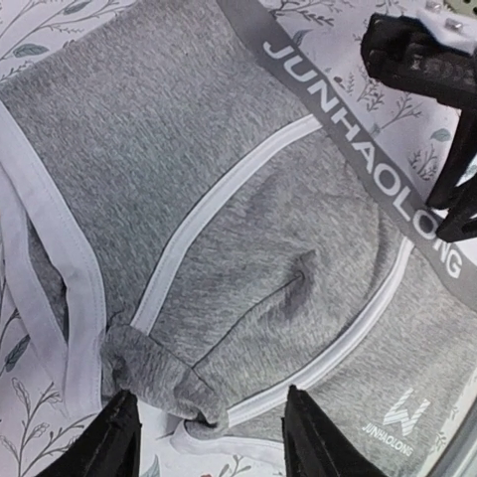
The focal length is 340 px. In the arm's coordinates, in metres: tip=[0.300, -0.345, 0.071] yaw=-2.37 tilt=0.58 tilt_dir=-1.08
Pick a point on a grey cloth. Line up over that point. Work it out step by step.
Grey cloth: pixel (135, 116)
Where the gripper would land: (188, 354)
Gap right in the image ≈ -0.029 m
Gap up in the image ≈ 0.120 m
Image right, in the arm's axes = (cos(yaw), sin(yaw)) = (cos(-2.37), sin(-2.37)) = (-0.717, -0.697)
Image up, in the arm's axes = (-sin(yaw), cos(yaw)) = (0.697, -0.717)
Move = gap right × image right + gap up × image up = -0.029 × (-0.717, -0.697) + 0.120 × (0.697, -0.717) = (0.104, -0.066) m
Target = tip + move = (0.300, -0.345) + (0.104, -0.066) = (0.404, -0.411) m
Length of the move = √(0.104² + (-0.066)²) = 0.123 m
Lined up before moving (within 0.02 m)? 0.123 ≥ 0.02, so no
